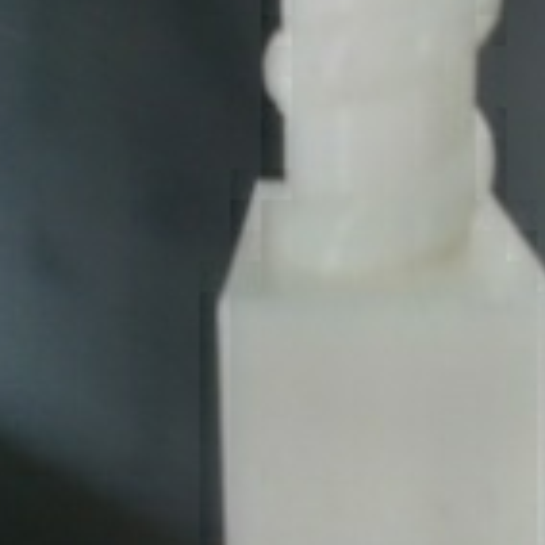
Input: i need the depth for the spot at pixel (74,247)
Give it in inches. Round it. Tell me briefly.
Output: Depth: 6 in.
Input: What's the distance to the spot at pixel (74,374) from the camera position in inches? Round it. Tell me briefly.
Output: Depth: 6 in.
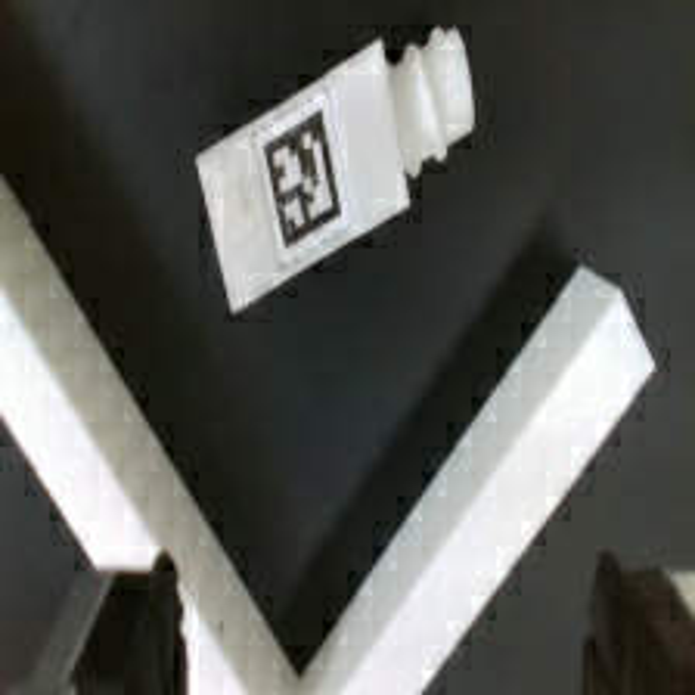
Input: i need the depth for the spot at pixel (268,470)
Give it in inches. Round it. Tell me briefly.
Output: Depth: 8 in.
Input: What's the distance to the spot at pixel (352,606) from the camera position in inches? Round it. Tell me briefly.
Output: Depth: 8 in.
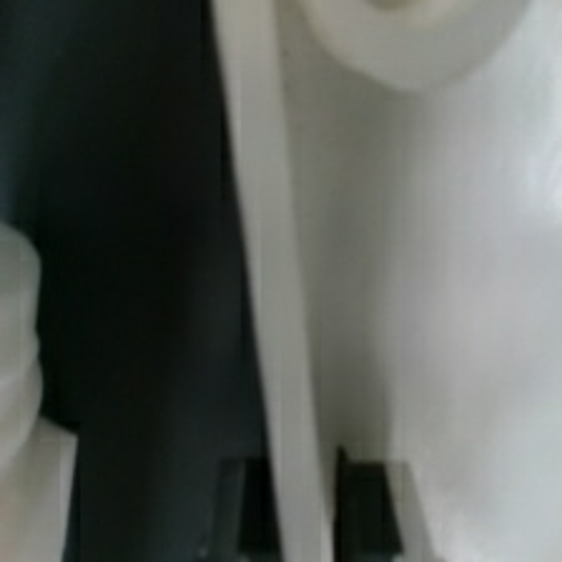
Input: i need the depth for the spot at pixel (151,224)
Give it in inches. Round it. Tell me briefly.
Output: Depth: 4 in.
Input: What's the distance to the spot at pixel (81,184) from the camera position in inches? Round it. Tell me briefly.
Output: Depth: 3 in.
